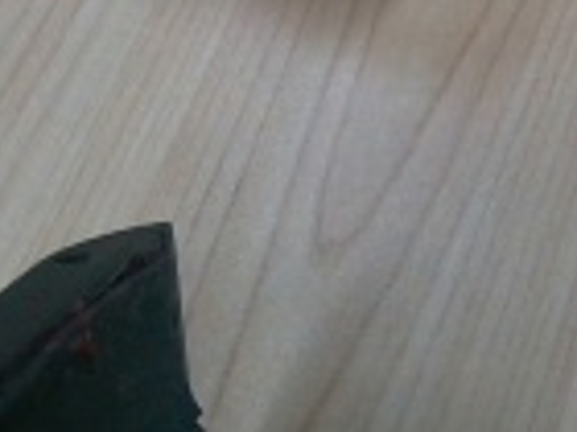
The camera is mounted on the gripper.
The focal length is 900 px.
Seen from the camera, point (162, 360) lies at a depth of 9.3 centimeters.
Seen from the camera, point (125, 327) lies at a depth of 8.6 centimeters.
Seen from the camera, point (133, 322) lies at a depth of 8.7 centimeters.
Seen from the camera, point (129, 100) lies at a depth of 14.1 centimeters.
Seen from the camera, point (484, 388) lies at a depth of 10.6 centimeters.
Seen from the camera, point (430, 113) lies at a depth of 12.5 centimeters.
